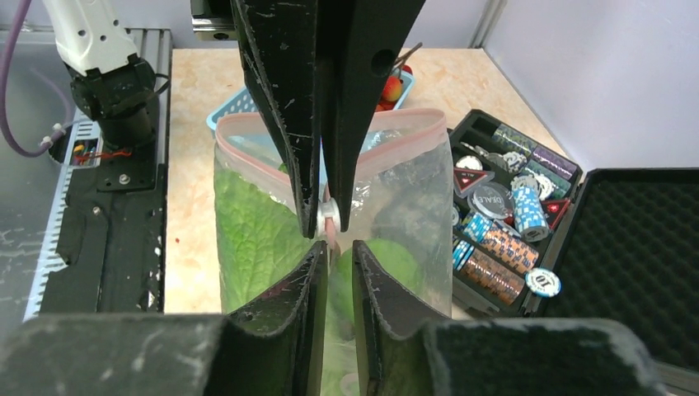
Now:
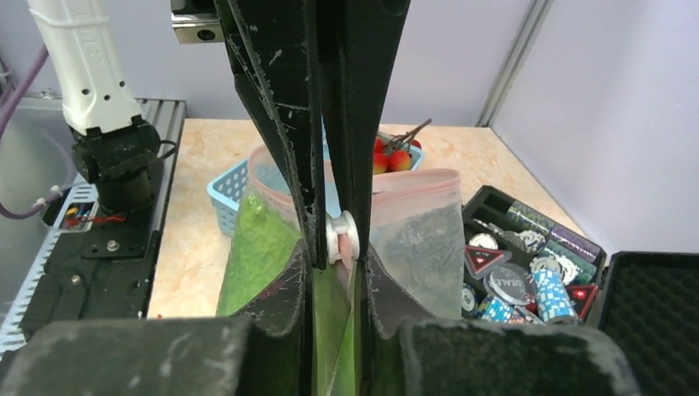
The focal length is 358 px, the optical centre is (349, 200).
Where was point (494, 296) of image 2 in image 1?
[476, 212]
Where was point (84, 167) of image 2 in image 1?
[85, 105]
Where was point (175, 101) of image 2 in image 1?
[160, 30]
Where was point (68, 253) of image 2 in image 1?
[84, 187]
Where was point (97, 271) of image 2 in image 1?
[114, 203]
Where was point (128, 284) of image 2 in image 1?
[144, 213]
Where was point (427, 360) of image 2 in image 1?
on the gripper
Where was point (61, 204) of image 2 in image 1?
[66, 141]
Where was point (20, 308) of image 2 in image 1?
[52, 236]
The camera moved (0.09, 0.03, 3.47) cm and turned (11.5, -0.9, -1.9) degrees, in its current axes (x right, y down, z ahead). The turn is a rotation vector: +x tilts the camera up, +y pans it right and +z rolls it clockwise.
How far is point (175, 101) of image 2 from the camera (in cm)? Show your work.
Match in image 1: (160, 30)
Lens distortion: small
With the camera's turn undone = (160, 30) rotated by (-11.5, 0.9, 1.9) degrees = (184, 107)
Parallax in x = 184 - 175 = 9 px, too small to triangulate
Depth by eye ≈ 73.7 cm
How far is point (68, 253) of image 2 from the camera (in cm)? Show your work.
Match in image 1: (84, 187)
Lens distortion: small
With the camera's turn undone = (84, 187) rotated by (-11.5, 0.9, 1.9) degrees = (89, 250)
Parallax in x = 89 - 68 = 21 px
Pixels from centre = 89 - 349 = -260 px
Depth = (focal length * move right - pixels from centre * move ahead) / parallax = (358 * 0.09 - (-260) * 3.47) / 21 = (32.22 - (-902.2)) / 21 = 934.42 / 21 = 44.5 cm
